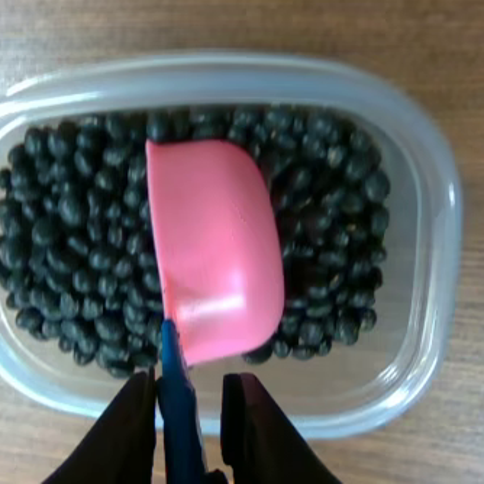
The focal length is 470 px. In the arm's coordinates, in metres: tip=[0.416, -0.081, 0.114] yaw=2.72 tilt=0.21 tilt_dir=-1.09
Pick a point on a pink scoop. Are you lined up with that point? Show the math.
Pink scoop: pixel (215, 229)
Where the gripper would land: (219, 305)
Offset right in the picture ≈ -0.002 m
Offset up in the picture ≈ 0.020 m
Picture right, in the arm's axes = (cos(yaw), sin(yaw)) = (cos(2.72), sin(2.72)) = (-0.912, 0.409)
Picture up, in the arm's axes = (-sin(yaw), cos(yaw)) = (-0.409, -0.912)
Move = offset right · picture right + offset up · picture up = -0.002 · (-0.912, 0.409) + 0.020 · (-0.409, -0.912) = (-0.006, -0.019) m
New position = tip + move = (0.416, -0.081) + (-0.006, -0.019) = (0.410, -0.100) m
Length of the move = √((-0.006)² + (-0.019)²) = 0.01992 m
Lined up (within 0.02 m)? 0.01992 < 0.02, so yes
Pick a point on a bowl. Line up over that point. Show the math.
Bowl: pixel (347, 391)
Where the gripper would land: (219, 305)
Offset right in the picture ≈ 0.041 m
Offset up in the picture ≈ -0.037 m
Picture right, in the arm's axes = (cos(yaw), sin(yaw)) = (cos(2.72), sin(2.72)) = (-0.912, 0.409)
Picture up, in the arm's axes = (-sin(yaw), cos(yaw)) = (-0.409, -0.912)
Move = offset right · picture right + offset up · picture up = 0.041 · (-0.912, 0.409) + (-0.037) · (-0.409, -0.912) = (-0.022, 0.051) m
New position = tip + move = (0.416, -0.081) + (-0.022, 0.051) = (0.394, -0.030) m
Length of the move = √((-0.022)² + 0.051²) = 0.056 m
Lined up to begin with (within 0.02 m)? 0.056 ≥ 0.02, so no
